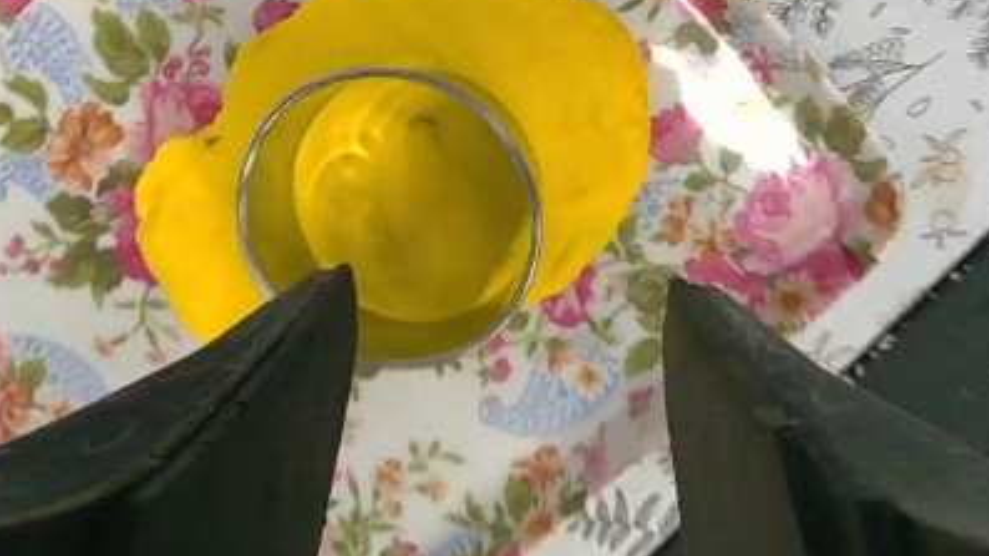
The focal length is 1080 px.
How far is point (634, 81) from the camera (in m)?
0.270
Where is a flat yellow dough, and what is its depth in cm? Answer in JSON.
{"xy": [581, 91], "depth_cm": 26.9}
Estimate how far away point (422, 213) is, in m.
0.282
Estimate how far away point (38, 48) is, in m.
0.293
